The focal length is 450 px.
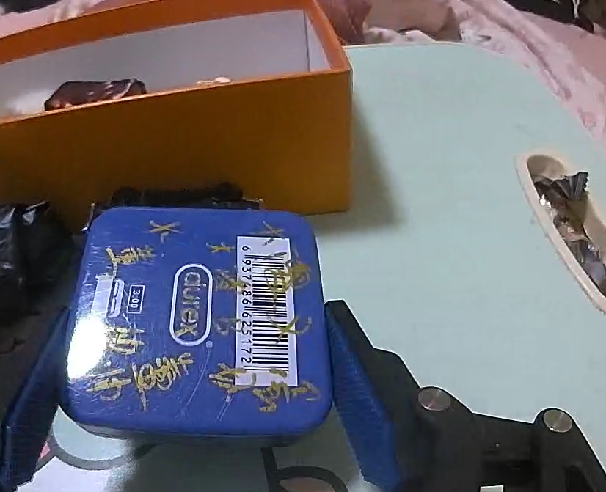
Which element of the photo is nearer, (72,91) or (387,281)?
(387,281)

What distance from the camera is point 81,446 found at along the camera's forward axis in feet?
0.414

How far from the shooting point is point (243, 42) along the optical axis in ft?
0.806

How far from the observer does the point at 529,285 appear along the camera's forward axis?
0.547 feet

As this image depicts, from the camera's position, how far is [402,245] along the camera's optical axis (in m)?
0.184

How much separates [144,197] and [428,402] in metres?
0.135

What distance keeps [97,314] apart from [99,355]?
0.035 feet

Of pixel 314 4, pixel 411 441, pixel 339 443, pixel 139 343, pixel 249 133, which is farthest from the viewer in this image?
pixel 314 4

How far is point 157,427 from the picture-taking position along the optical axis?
90 millimetres

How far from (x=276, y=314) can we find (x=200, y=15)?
20.2cm

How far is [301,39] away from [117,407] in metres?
0.229

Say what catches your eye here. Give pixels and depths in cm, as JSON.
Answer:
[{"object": "mint-green table", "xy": [452, 282], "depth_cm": 17.1}, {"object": "flat blue tin", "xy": [195, 319], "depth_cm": 10.4}]

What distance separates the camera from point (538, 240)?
0.596ft

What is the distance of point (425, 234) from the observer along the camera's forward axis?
18.8cm

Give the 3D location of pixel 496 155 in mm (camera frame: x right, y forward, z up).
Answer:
(104, 221, 44)

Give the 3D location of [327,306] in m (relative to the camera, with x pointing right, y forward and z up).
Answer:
(0.007, 0.116, -0.016)

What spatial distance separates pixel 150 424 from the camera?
89 millimetres

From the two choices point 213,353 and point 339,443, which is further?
point 339,443
